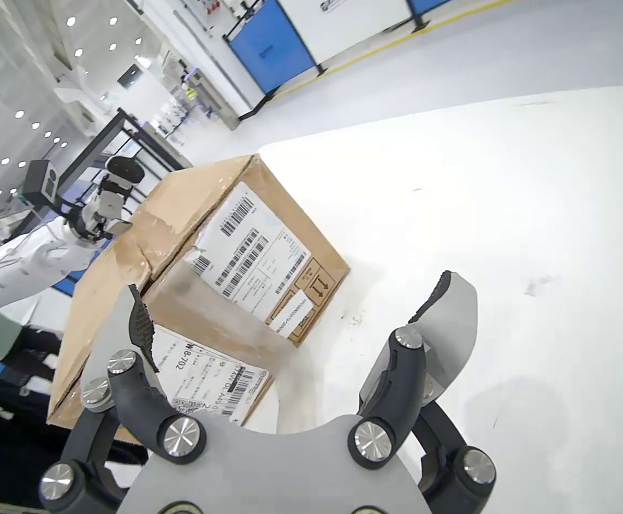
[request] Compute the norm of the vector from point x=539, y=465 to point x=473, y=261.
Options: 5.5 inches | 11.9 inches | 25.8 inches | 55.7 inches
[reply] 5.5 inches
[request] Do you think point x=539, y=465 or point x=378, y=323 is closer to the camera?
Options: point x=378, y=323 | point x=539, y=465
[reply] point x=539, y=465
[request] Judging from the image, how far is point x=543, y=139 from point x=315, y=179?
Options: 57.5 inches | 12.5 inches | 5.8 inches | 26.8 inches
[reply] 12.5 inches
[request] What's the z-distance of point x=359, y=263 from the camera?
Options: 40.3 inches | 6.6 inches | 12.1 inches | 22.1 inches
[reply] 12.1 inches
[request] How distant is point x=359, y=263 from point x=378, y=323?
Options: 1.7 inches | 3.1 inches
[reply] 3.1 inches
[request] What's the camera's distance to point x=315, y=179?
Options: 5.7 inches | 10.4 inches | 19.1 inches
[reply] 19.1 inches
